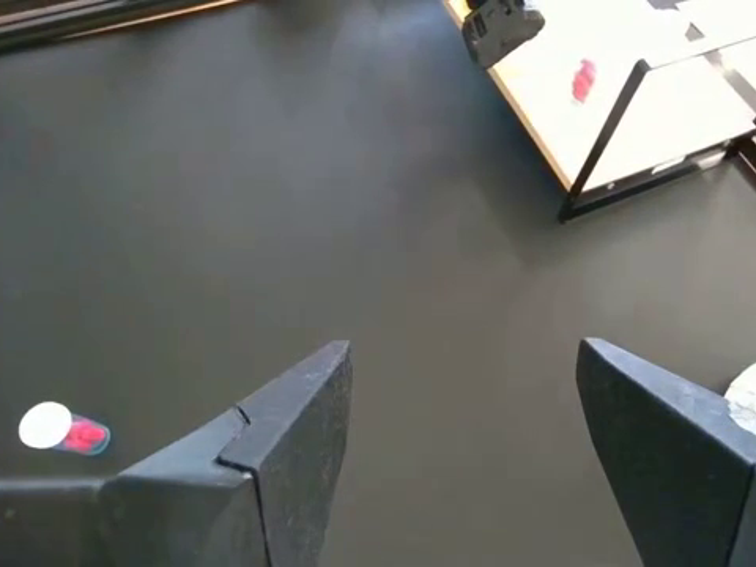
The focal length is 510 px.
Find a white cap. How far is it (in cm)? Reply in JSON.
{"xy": [44, 426], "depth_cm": 31.3}
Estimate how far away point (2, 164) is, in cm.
46.8
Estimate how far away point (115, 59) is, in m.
0.534
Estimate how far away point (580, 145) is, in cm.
45.2
